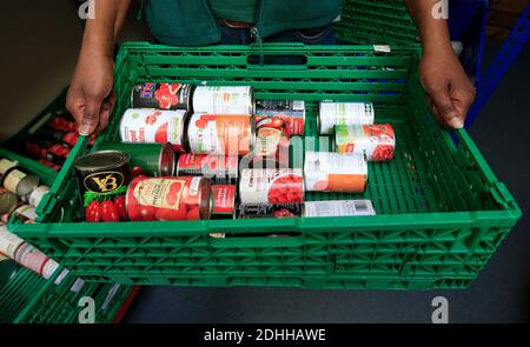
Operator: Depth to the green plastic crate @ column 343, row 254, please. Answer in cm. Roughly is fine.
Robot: 63
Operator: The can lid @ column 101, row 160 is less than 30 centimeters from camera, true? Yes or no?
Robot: no
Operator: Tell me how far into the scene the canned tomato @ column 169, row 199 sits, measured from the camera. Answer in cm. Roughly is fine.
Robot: 67
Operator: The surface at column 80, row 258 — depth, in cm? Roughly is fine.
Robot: 64
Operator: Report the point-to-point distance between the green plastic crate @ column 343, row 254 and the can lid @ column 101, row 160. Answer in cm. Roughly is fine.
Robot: 33
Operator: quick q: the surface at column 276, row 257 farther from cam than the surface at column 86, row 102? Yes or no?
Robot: no
